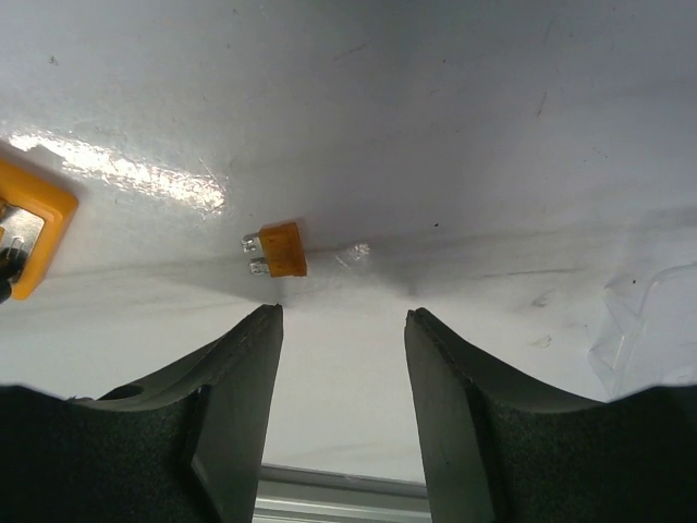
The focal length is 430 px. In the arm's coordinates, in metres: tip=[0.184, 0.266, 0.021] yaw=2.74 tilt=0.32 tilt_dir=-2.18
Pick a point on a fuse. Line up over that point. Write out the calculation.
Fuse: at (279, 242)
Spot straight below the gripper: (334, 299)
Gap right in the image ≈ -0.018 m
Gap up in the image ≈ 0.026 m
Image right, in the arm's axes = (cos(yaw), sin(yaw)) = (cos(2.74), sin(2.74)) = (-0.920, 0.391)
Image up, in the arm's axes = (-sin(yaw), cos(yaw)) = (-0.391, -0.920)
Move = gap right · image right + gap up · image up = -0.018 · (-0.920, 0.391) + 0.026 · (-0.391, -0.920) = (0.006, -0.031) m
Goal = tip + move = (0.184, 0.266) + (0.006, -0.031) = (0.190, 0.235) m
Distance to move = √(0.006² + (-0.031)²) = 0.032 m
Lined up to begin with (within 0.02 m)? 0.032 ≥ 0.02, so no
